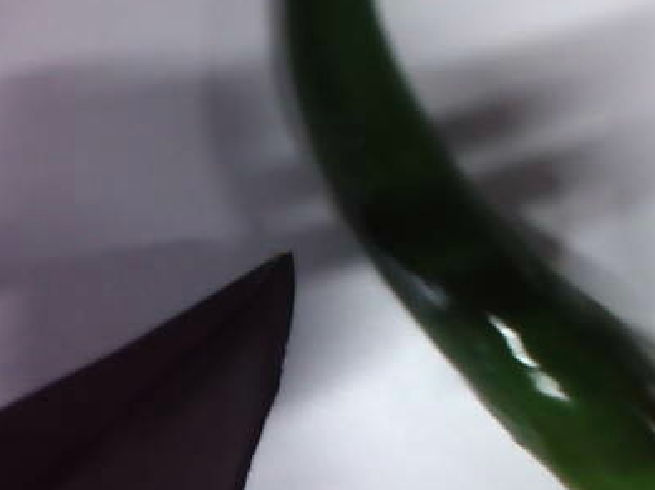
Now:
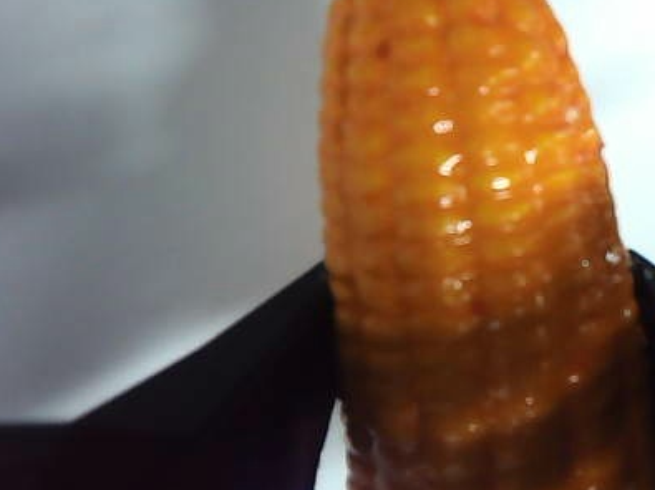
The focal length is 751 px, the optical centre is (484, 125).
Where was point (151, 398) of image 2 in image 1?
on the gripper
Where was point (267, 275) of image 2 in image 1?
out of view
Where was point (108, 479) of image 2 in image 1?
on the gripper
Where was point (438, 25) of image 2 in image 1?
out of view
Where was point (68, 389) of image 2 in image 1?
out of view
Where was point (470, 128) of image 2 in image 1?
out of view
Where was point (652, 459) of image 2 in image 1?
on the gripper
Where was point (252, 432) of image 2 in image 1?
on the gripper
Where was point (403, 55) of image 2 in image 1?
out of view
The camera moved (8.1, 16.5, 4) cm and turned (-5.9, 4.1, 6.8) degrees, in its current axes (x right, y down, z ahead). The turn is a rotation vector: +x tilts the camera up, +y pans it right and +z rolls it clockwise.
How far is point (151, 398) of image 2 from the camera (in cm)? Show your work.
Match in image 1: it moves with the camera, so can't triangulate
Depth ≈ 8.3 cm
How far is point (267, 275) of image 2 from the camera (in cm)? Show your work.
Match in image 1: out of view, so can't triangulate
Depth ≈ 17.9 cm
